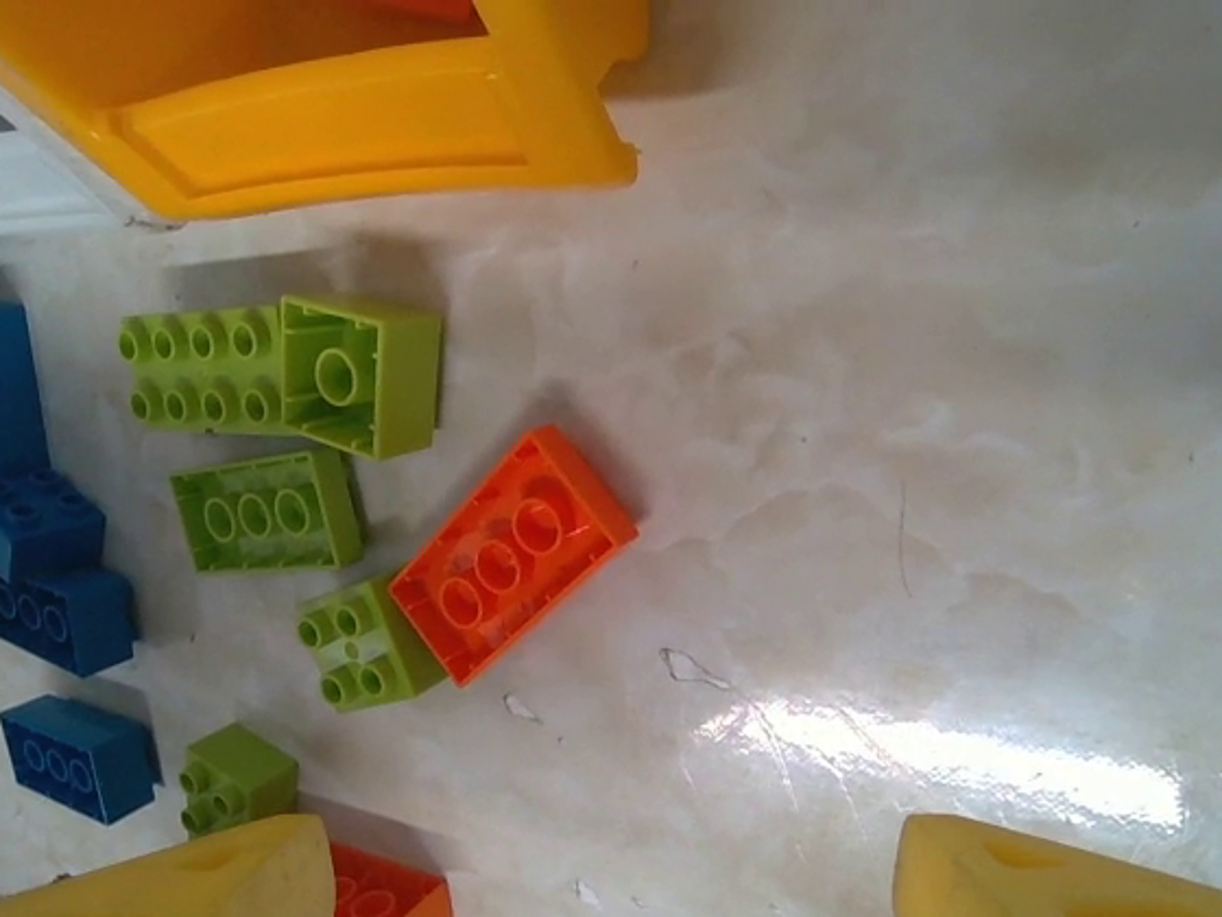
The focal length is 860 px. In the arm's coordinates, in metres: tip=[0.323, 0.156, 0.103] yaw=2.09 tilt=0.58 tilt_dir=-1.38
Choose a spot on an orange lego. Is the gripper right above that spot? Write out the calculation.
Orange lego: at (511, 553)
Spot straight below the gripper: (856, 603)
Error right in the picture ≈ -0.074 m
Error up in the picture ≈ 0.003 m
Picture right, in the arm's axes = (cos(yaw), sin(yaw)) = (cos(2.09), sin(2.09)) = (-0.496, 0.868)
Picture up, in the arm's axes = (-sin(yaw), cos(yaw)) = (-0.868, -0.496)
Move = error right × picture right + error up × picture up = -0.074 × (-0.496, 0.868) + 0.003 × (-0.868, -0.496) = (0.034, -0.066) m
Goal = tip + move = (0.323, 0.156) + (0.034, -0.066) = (0.357, 0.090) m
Length of the move = √(0.034² + (-0.066)²) = 0.074 m
Lined up (within 0.02 m)? 0.074 ≥ 0.02, so no
